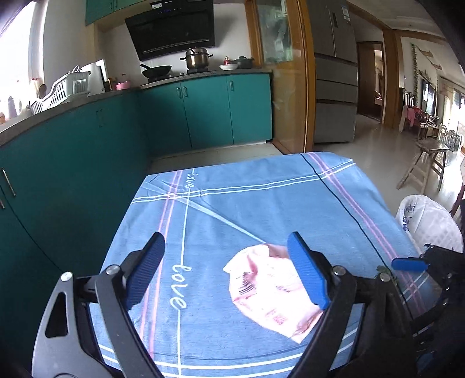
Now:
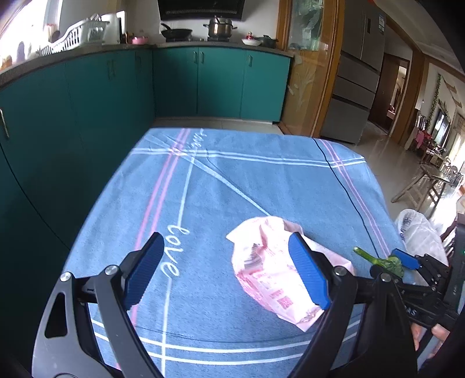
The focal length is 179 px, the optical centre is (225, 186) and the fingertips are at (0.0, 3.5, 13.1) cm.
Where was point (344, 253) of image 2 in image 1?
[340, 262]
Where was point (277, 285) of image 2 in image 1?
[270, 305]
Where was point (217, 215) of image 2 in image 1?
[214, 250]
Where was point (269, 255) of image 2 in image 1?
[259, 281]
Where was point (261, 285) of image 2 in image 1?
[256, 307]
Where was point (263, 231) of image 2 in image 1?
[251, 260]
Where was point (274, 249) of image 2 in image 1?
[263, 274]
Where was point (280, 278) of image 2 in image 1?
[272, 298]
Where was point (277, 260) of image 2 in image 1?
[267, 284]
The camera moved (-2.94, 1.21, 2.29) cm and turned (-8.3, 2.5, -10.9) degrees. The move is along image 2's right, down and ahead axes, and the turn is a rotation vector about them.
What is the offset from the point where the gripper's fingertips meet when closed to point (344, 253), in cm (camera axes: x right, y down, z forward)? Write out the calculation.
In image 1: (340, 262)
Lens distortion: too large to triangulate
Depth ~ 18.8 cm
Right of the camera ~ 15.9 cm
Down from the camera ~ 8.9 cm
From the fingertips = (right, down, depth) - fingertips = (15.9, 8.9, 18.8) - (0.0, 3.5, 13.1) = (15.9, 5.4, 5.7) cm
Would the fingertips close on that exact spot? no
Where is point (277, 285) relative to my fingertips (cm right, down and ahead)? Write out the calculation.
In image 1: (270, 305)
Lens distortion: too large to triangulate
Depth ~ 13.7 cm
Right of the camera ~ 4.6 cm
Down from the camera ~ 8.8 cm
From the fingertips = (right, down, depth) - fingertips = (4.6, 8.8, 13.7) - (0.0, 3.5, 13.1) = (4.6, 5.3, 0.6) cm
Would the fingertips close on that exact spot? no
